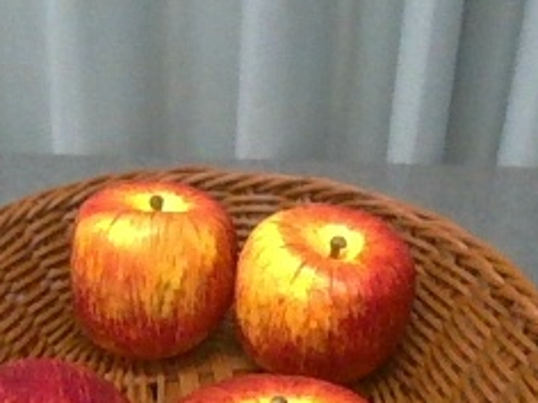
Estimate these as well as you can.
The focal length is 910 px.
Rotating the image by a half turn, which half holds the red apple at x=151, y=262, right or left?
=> Right.
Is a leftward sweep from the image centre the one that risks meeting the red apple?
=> Yes.
